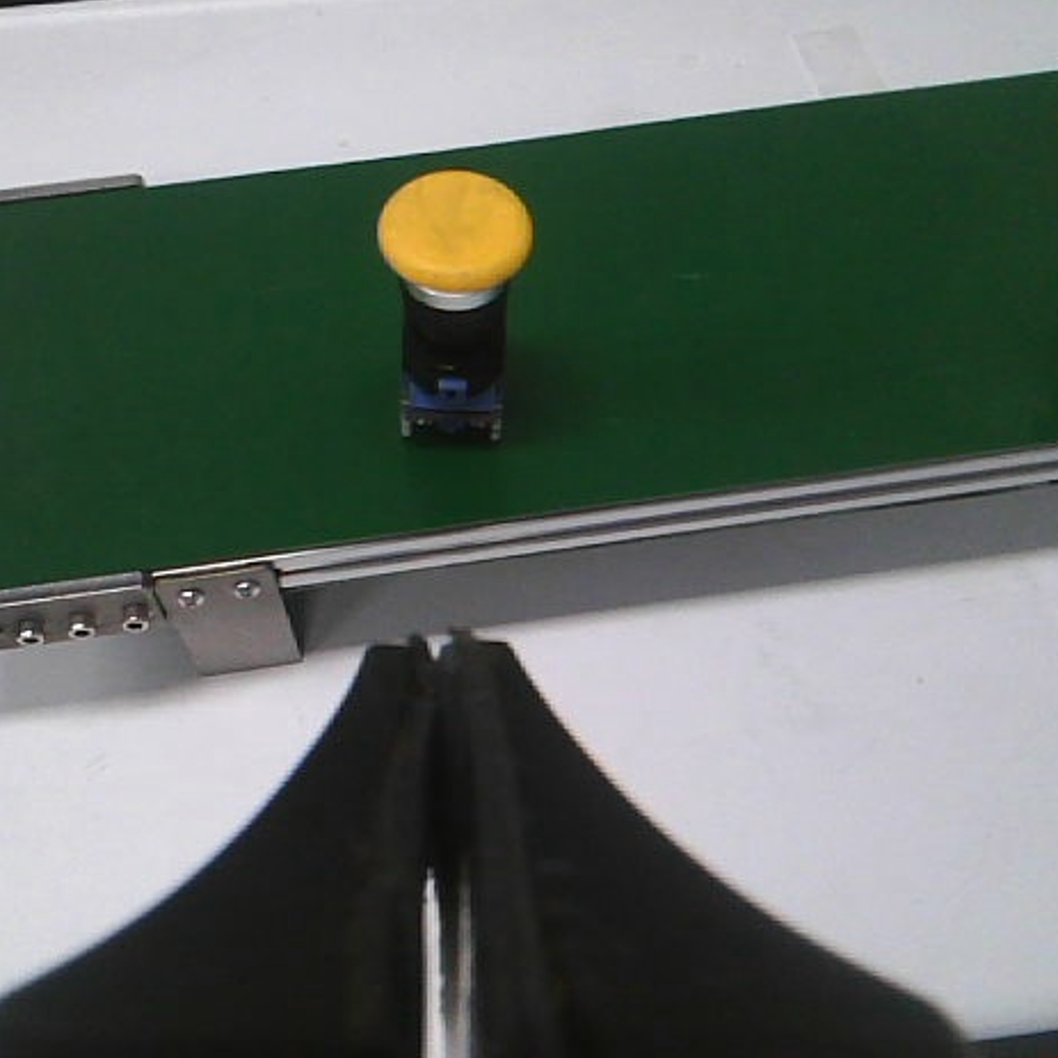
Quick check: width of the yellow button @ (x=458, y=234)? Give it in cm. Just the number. 3.7
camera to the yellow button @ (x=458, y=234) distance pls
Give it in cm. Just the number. 26.9
